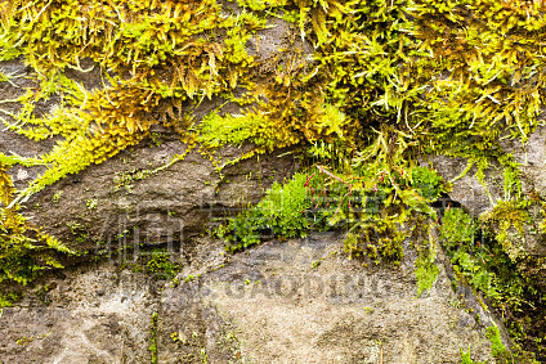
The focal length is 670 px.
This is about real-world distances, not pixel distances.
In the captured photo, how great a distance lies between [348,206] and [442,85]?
1.88 ft

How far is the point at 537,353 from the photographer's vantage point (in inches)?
102

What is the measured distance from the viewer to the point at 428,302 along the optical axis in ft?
8.00

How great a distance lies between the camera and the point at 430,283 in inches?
97.1

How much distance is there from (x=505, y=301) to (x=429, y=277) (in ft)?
1.28

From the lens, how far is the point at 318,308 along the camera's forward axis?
96.6 inches

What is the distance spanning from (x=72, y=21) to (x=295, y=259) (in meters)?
1.20

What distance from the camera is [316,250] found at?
2.55m

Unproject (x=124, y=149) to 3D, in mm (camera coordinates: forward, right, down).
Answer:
(2562, -563, -118)

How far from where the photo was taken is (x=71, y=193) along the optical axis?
257cm

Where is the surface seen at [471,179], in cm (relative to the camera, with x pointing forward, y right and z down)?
(257, 77, -1)

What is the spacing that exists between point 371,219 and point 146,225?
0.88 meters

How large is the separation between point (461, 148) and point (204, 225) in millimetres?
1051

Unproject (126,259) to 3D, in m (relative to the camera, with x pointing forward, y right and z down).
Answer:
(2.68, -0.59, 0.31)

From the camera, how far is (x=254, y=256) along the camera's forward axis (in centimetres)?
258

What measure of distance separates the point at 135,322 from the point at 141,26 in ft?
3.71

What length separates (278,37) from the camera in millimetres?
2549

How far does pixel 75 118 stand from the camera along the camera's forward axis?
2.53 metres
